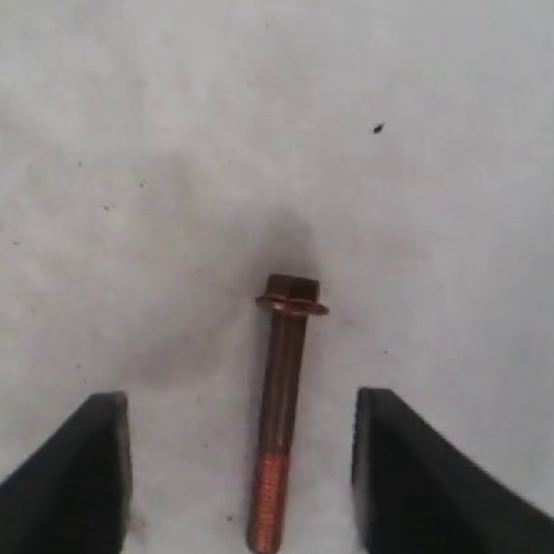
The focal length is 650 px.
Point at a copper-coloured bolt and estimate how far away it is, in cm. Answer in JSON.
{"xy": [280, 417], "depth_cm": 17.8}
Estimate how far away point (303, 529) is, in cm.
18.7
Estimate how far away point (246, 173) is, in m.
0.193
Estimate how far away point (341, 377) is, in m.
0.194
